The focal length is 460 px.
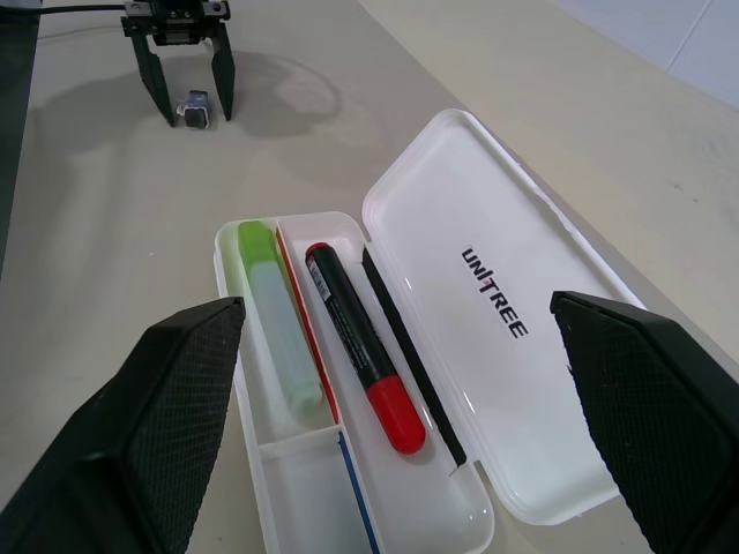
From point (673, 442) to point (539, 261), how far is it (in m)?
0.16

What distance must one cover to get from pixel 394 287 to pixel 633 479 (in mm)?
202

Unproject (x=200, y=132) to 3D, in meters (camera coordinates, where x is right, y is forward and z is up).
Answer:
(-0.135, 0.378, 0.121)

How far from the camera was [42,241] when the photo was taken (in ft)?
0.91

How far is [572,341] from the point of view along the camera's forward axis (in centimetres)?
9.6

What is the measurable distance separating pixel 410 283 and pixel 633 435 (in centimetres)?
20.3

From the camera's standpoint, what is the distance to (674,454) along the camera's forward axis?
0.06 meters

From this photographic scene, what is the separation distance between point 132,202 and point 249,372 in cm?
15.9

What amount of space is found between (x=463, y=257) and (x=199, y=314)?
0.19m

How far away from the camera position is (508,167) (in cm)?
24.1

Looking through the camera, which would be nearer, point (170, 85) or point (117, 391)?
point (117, 391)

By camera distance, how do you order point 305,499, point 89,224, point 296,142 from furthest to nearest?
point 296,142 > point 89,224 > point 305,499

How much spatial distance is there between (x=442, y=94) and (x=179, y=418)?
1.603 feet

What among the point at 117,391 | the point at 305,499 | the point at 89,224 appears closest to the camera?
the point at 117,391

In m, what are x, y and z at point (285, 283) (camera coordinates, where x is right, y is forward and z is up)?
(-0.043, 0.255, -0.004)

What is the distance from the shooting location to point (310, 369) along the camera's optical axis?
0.706 feet

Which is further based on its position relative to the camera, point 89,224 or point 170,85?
point 170,85

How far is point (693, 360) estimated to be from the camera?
2.59 inches

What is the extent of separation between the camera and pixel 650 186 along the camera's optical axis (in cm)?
43.9

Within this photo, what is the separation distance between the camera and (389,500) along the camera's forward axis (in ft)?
0.66

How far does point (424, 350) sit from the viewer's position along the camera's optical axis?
0.25 metres

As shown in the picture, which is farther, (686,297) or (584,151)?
(584,151)

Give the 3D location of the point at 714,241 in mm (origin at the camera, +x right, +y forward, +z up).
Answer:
(305, 388, 30)
